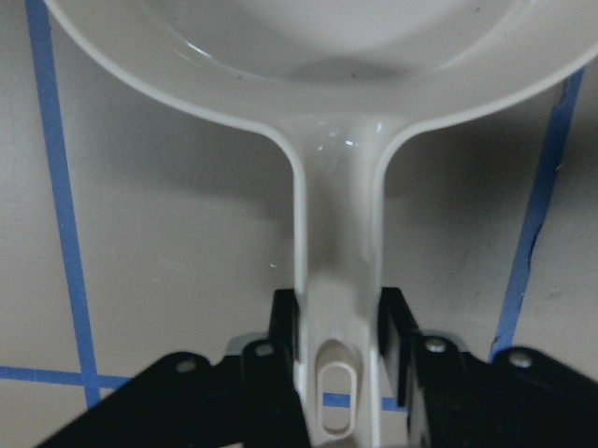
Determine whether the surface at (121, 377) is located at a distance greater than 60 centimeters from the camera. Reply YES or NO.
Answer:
NO.
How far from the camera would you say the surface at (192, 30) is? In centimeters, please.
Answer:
19 centimeters.
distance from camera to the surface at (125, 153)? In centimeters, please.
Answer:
21 centimeters.
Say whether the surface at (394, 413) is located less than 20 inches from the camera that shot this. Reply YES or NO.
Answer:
YES.
